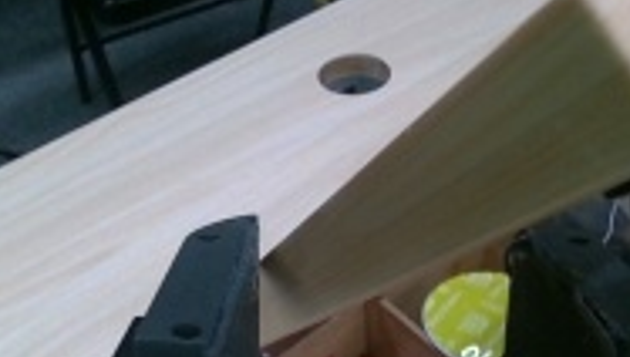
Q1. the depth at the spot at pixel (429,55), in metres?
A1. Its depth is about 0.52 m.

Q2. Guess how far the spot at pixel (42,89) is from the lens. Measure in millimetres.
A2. Its depth is about 1670 mm.

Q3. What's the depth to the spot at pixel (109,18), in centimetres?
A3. Close to 113 cm.

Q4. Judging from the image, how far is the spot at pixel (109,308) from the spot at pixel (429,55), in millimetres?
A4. I get 284 mm.

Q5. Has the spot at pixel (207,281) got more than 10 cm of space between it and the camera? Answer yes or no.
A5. no

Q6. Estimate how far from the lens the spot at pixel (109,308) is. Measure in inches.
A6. It's roughly 15 in from the lens.

